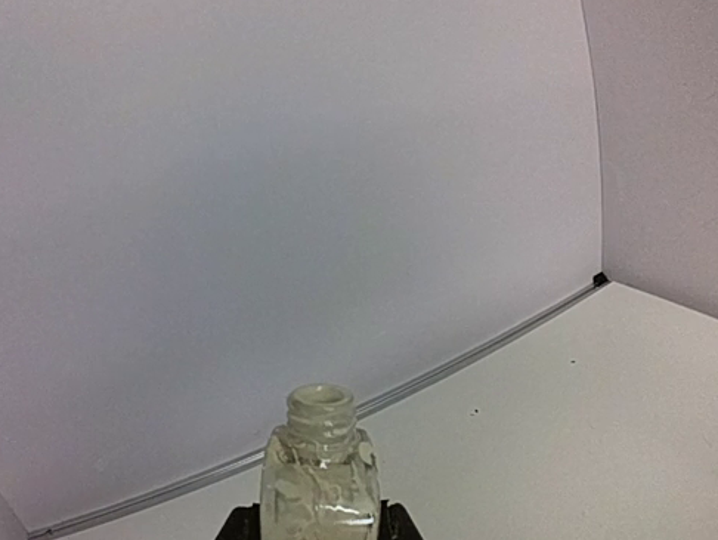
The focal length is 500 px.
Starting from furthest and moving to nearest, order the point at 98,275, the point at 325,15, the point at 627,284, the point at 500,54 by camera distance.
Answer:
the point at 627,284
the point at 500,54
the point at 325,15
the point at 98,275

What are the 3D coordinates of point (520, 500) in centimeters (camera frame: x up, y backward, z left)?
(-26.2, -51.6, -18.8)

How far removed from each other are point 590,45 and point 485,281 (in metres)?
0.496

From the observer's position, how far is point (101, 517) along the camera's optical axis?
1.934 feet

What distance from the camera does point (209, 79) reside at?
21.15 inches

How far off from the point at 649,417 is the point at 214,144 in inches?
25.81

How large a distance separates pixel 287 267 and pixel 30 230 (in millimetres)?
325

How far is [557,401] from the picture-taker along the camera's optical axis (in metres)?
0.660

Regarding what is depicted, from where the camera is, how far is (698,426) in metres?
0.536

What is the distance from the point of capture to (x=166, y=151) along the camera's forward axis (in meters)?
0.537

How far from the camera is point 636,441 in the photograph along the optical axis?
1.802 feet

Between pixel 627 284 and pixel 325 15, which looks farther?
pixel 627 284

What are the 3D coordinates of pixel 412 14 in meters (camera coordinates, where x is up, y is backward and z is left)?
(0.354, -0.637, -0.079)

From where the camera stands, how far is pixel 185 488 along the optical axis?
24.87 inches

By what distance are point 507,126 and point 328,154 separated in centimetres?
31.9

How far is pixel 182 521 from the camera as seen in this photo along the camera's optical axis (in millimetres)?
563

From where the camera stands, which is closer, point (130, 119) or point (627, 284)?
point (130, 119)
